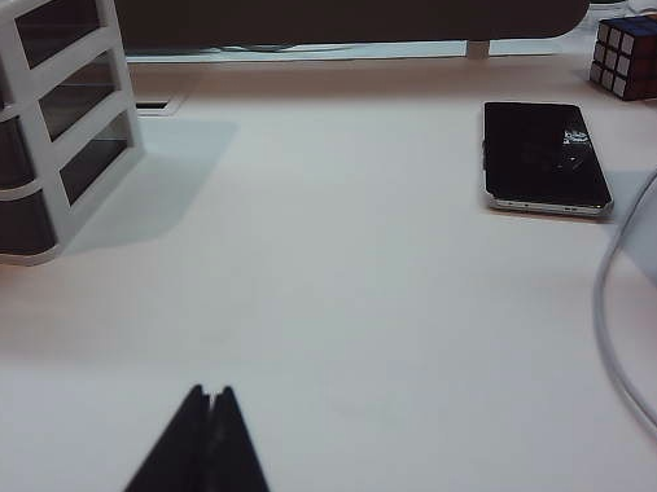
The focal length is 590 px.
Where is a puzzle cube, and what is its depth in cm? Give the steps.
Position in the image: (635, 56)
Endpoints: (632, 16), (632, 100)
Span in pixels = 100 - 16 = 84 px
Physical span: about 7.4 cm
Depth = focal length * physical span / span in pixels = 590 * 7.4 / 84 = 52.0 cm
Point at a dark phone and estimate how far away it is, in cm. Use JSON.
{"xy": [544, 157], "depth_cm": 42.3}
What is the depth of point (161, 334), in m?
0.32
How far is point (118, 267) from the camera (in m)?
0.37
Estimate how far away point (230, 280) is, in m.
0.35
